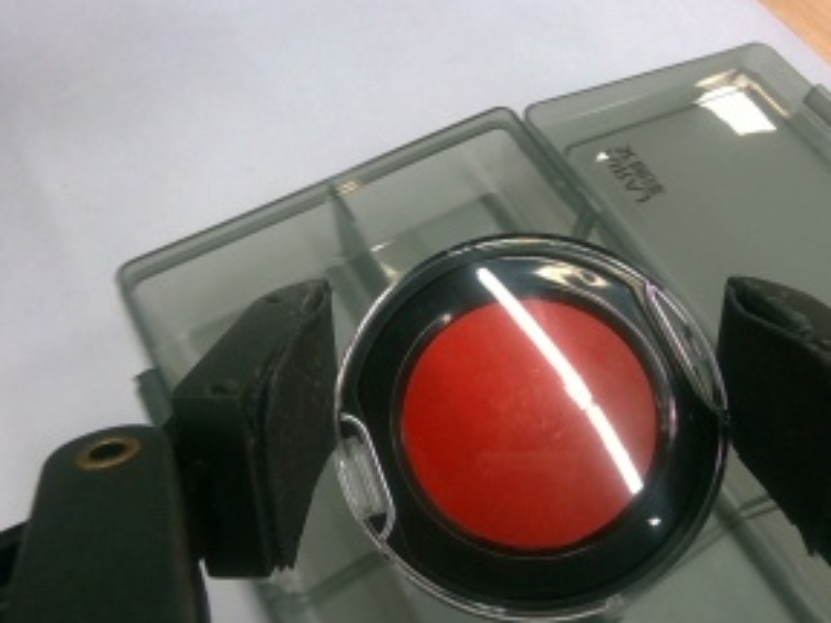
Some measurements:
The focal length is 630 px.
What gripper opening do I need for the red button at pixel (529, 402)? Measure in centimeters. 3.4
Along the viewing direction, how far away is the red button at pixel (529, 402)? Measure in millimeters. 86
